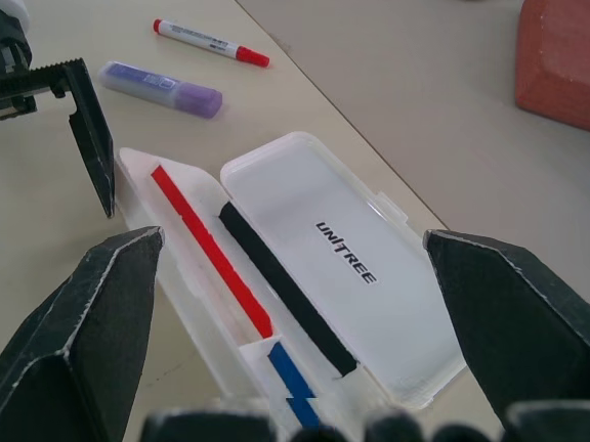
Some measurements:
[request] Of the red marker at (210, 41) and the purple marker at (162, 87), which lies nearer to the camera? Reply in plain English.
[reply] Of the red marker at (210, 41) and the purple marker at (162, 87), nearest the camera position is the purple marker.
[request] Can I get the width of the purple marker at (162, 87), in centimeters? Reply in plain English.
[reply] The estimated width of the purple marker at (162, 87) is 2.4 centimeters.
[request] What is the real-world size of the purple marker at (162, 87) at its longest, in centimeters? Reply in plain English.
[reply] The overall length of the purple marker at (162, 87) works out to 10.9 centimeters.
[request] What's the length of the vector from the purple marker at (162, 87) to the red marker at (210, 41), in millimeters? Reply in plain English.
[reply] The distance separating the purple marker at (162, 87) and the red marker at (210, 41) is roughly 91 millimeters.
